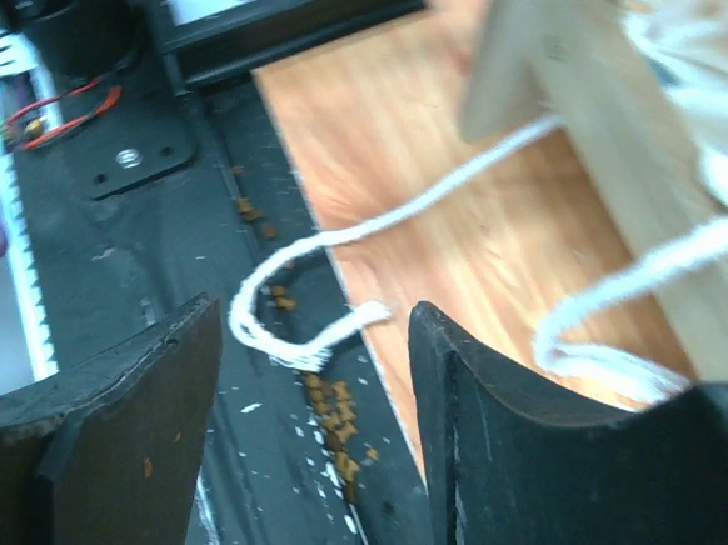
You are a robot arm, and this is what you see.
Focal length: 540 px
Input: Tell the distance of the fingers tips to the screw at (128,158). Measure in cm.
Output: 20.3cm.
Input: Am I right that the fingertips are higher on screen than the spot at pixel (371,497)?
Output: Yes.
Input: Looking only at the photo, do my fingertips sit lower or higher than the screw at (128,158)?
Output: Lower.
